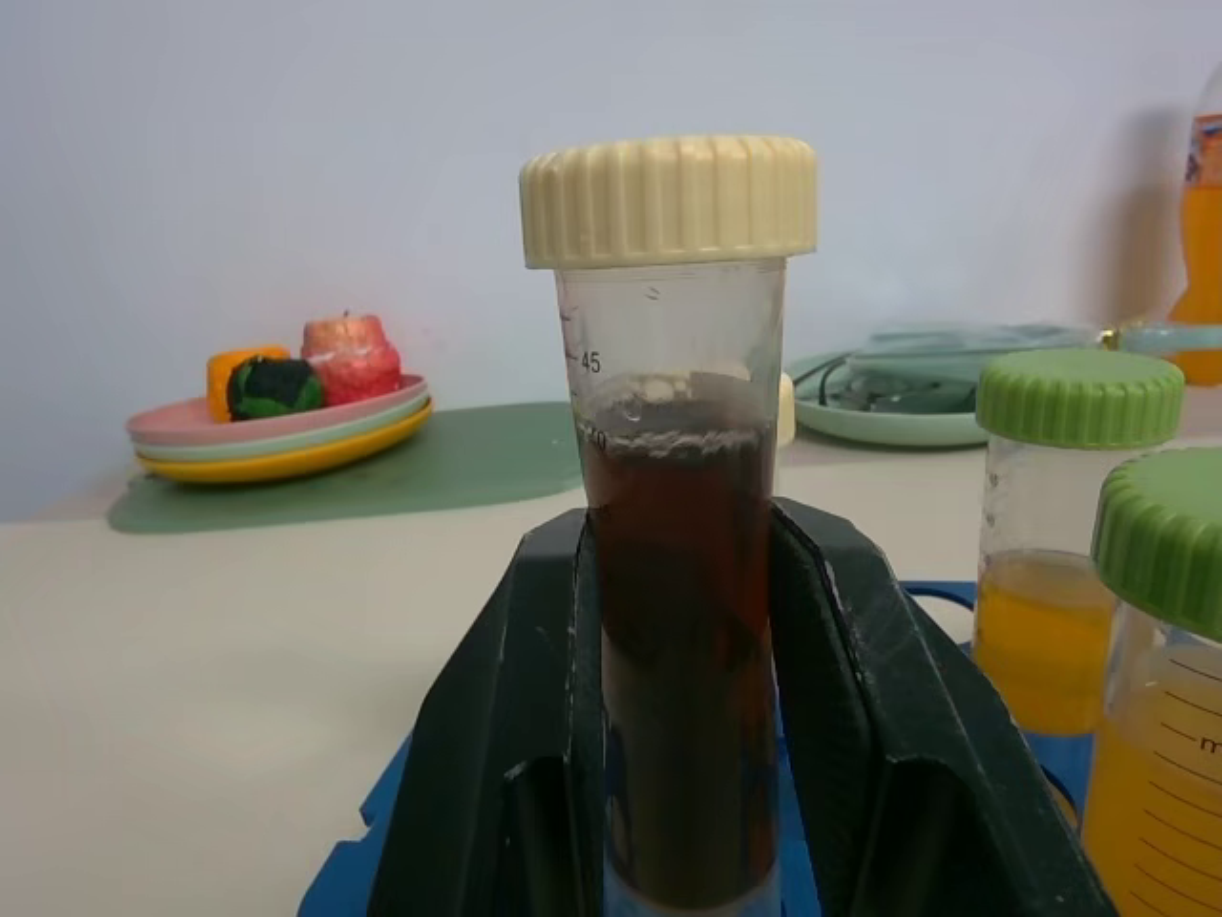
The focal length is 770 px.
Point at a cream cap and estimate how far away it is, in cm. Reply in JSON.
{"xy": [676, 199], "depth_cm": 7.4}
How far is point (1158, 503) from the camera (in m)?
0.094
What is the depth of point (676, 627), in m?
0.090
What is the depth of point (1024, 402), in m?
0.144
